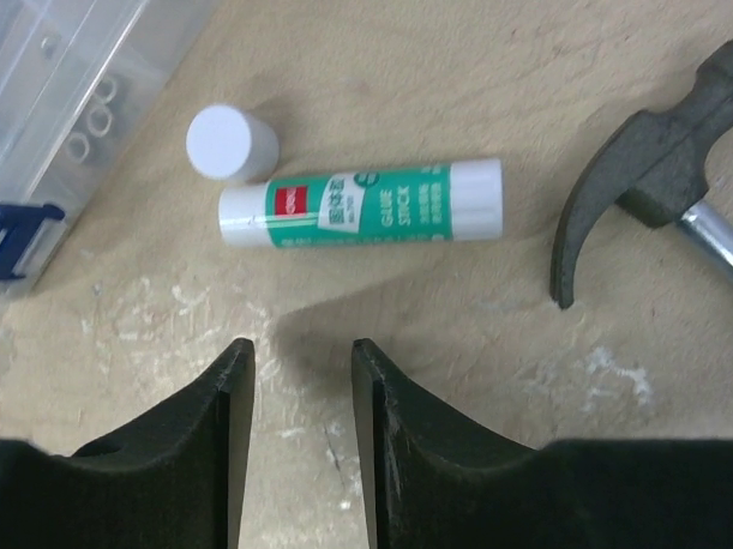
Question: Determine the left-right offset of the white cap at (233, 150) from the fingertips.
Answer: 1.8 centimetres to the left.

Question: Estimate depth: the white cap at (233, 150).
Answer: 13.8 centimetres.

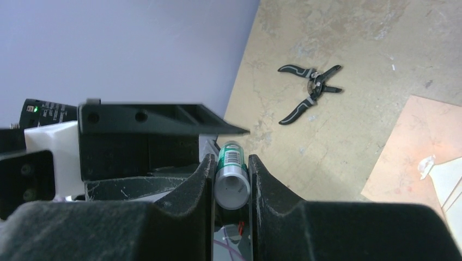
Question: Determine the left-right offset of the pliers at (316, 78) from the fingertips.
Answer: 15.7 centimetres to the right.

Question: Estimate depth: the pliers at (316, 78).
Answer: 44.7 centimetres.

